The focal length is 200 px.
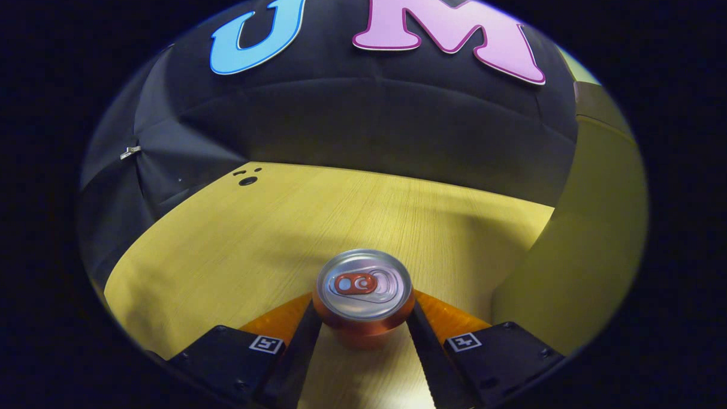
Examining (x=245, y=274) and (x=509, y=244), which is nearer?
(x=245, y=274)

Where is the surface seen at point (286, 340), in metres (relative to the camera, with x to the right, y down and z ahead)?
(-0.037, 0.073, 0.064)

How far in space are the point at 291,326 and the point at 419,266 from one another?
201 mm

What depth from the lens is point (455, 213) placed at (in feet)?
1.15

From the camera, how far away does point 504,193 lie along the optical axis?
0.41 m

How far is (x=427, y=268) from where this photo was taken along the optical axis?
23.9cm

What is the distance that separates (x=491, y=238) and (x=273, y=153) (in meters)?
0.61

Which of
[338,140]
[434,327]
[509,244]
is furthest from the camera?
[338,140]

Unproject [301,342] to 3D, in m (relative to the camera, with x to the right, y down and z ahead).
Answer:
(-0.030, 0.074, 0.066)

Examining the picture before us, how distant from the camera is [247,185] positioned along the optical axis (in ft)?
1.49

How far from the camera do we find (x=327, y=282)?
0.10 metres

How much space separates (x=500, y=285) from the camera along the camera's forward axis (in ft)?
0.65

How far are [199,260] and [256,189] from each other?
0.26 meters

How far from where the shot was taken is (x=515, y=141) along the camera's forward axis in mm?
286

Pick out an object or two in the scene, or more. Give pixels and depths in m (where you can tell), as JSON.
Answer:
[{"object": "pale green bin", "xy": [584, 231]}, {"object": "orange pop can", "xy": [362, 282], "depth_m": 0.096}, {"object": "wooden table", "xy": [248, 231], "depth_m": 0.296}]

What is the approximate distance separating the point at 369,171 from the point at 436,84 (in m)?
0.30

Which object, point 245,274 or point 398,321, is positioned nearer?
point 398,321

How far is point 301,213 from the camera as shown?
34.7 centimetres
